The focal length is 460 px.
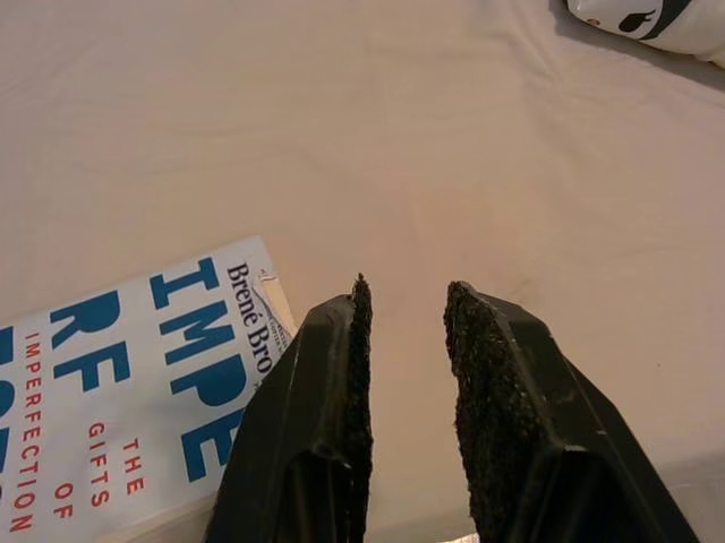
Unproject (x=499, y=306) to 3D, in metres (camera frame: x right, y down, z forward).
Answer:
(0.026, 0.007, 0.086)

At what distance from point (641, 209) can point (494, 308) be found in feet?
0.955

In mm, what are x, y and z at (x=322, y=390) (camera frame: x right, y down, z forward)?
(-6, 18, 67)

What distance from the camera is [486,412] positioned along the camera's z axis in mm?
77

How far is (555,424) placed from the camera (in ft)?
0.198

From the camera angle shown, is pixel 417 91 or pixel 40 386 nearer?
pixel 40 386

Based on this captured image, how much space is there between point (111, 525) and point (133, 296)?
119 mm

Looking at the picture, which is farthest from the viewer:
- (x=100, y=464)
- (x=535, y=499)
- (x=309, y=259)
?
(x=309, y=259)

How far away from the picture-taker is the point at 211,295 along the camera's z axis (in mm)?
265

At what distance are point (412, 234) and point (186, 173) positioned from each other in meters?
0.160

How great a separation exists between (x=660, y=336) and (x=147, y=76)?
1.331 feet

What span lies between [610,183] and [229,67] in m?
0.298

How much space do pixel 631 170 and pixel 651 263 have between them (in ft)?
0.239

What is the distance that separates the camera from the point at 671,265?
11.85 inches

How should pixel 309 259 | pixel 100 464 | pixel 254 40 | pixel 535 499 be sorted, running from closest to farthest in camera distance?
1. pixel 535 499
2. pixel 100 464
3. pixel 309 259
4. pixel 254 40

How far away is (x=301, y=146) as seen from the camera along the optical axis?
1.059 ft

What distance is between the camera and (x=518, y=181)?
0.320m

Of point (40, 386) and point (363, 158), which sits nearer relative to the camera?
point (40, 386)

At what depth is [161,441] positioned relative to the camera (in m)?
0.223

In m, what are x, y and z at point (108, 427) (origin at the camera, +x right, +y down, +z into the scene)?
(-0.129, 0.081, 0.227)

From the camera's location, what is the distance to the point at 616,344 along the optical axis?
0.919ft

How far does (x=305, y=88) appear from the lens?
0.344 metres

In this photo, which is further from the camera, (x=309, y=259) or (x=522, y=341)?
(x=309, y=259)
